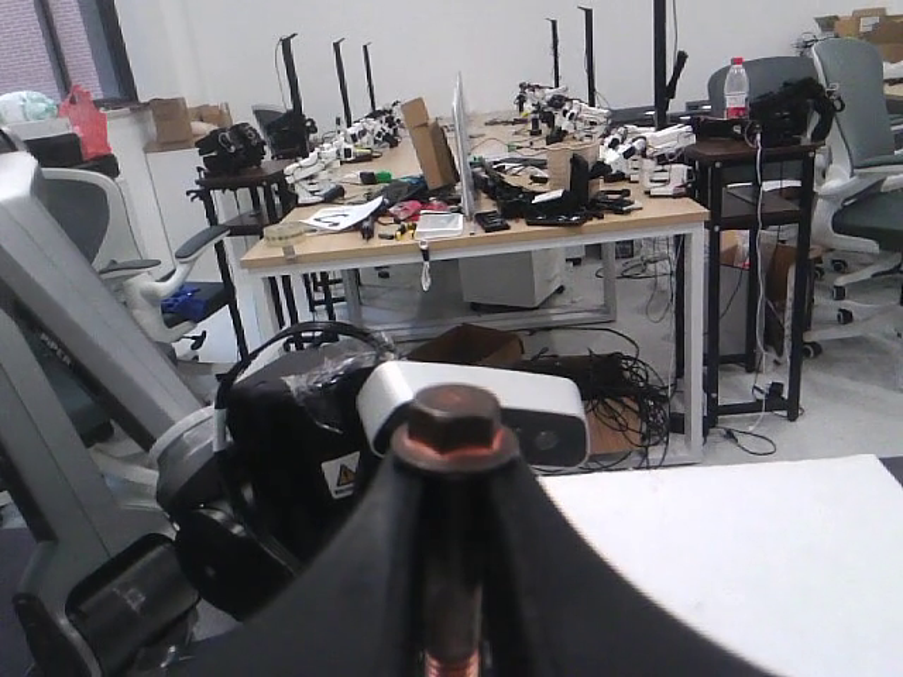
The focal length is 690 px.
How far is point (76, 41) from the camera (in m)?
4.12
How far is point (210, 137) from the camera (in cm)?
266.9
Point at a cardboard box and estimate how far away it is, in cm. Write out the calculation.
Position in the image: (469, 344)
Edge pixels: (427, 341), (522, 349)
Span in the image = sqrt((522 - 427)^2 + (349 - 341)^2) = 95 px
Real span ≈ 33.5 cm
Distance from the camera = focal length * real span / span in the image = 690 * 33.5 / 95 = 243.3 cm
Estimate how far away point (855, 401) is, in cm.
223.8
